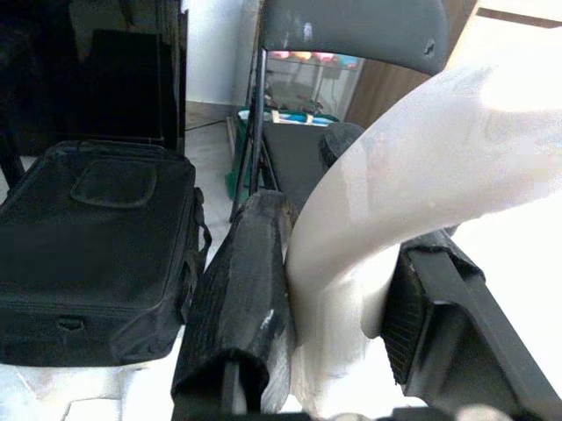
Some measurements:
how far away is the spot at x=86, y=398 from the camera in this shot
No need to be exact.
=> 27 in
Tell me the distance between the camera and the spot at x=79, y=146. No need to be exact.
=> 36 in
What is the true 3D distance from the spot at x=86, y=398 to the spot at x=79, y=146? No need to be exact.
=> 24 in
